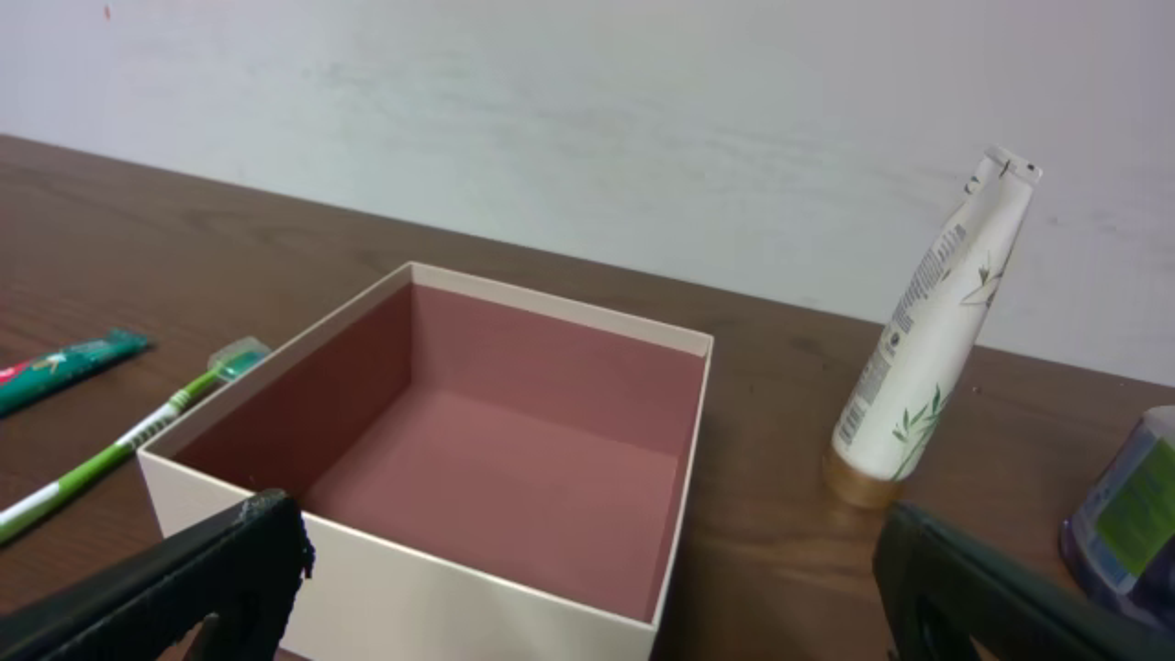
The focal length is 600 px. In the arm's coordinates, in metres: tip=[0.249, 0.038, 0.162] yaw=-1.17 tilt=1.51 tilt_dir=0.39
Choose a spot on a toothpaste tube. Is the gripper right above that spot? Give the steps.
Toothpaste tube: pixel (30, 379)
Where the gripper would land: below the picture
Offset right in the picture ≈ -0.307 m
Offset up in the picture ≈ 0.216 m
Picture right, in the arm's axes = (cos(yaw), sin(yaw)) = (cos(-1.17), sin(-1.17)) = (0.390, -0.921)
Picture up, in the arm's axes = (-sin(yaw), cos(yaw)) = (0.921, 0.390)
Move = offset right * picture right + offset up * picture up = -0.307 * (0.390, -0.921) + 0.216 * (0.921, 0.390) = (0.079, 0.367) m
Goal = tip + move = (0.249, 0.038) + (0.079, 0.367) = (0.328, 0.405) m
Distance to move = sqrt(0.079^2 + 0.367^2) = 0.375 m
Lined up (within 0.02 m)? 0.375 >= 0.02, so no
